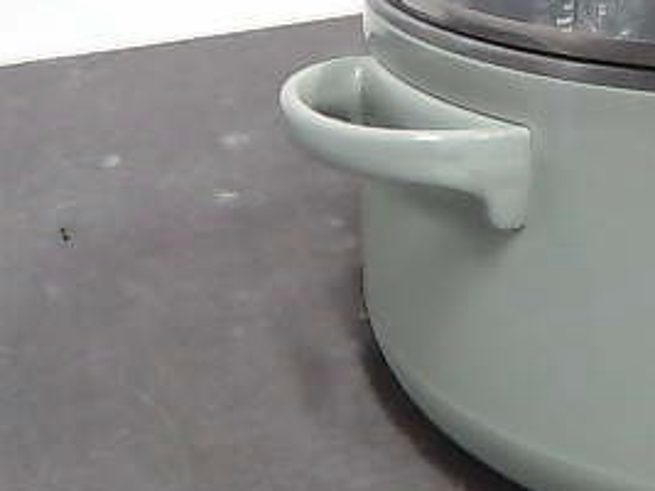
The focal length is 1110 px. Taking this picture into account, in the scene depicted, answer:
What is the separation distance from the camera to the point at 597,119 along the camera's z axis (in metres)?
0.24

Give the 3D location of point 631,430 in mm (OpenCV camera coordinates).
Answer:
(72, 44, 262)

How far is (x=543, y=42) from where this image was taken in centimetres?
24.3

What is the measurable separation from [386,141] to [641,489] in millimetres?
106

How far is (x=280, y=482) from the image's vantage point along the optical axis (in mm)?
335

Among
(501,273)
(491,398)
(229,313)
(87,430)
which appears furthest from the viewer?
(229,313)

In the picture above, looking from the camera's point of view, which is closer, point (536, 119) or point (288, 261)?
point (536, 119)

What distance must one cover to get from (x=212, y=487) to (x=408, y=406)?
0.236ft

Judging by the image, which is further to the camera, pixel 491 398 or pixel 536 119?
pixel 491 398

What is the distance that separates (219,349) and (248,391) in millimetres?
32

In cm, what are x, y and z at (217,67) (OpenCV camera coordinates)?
(-7.0, -11.1, 71.5)

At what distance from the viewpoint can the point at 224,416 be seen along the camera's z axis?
0.37m

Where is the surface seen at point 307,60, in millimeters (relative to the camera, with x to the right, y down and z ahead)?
(-12, -115, 708)

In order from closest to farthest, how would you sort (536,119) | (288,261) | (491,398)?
(536,119), (491,398), (288,261)

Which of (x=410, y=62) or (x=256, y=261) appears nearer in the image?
(x=410, y=62)

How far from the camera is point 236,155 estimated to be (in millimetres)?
577

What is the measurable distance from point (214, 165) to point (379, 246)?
256 mm

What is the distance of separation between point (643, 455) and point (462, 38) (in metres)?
0.11

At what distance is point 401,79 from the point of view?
28.3 cm

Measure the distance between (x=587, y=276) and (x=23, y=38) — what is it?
59.5 centimetres

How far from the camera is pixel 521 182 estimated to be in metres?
0.25

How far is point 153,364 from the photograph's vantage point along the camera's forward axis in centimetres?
40.2

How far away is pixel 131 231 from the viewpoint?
0.51 m
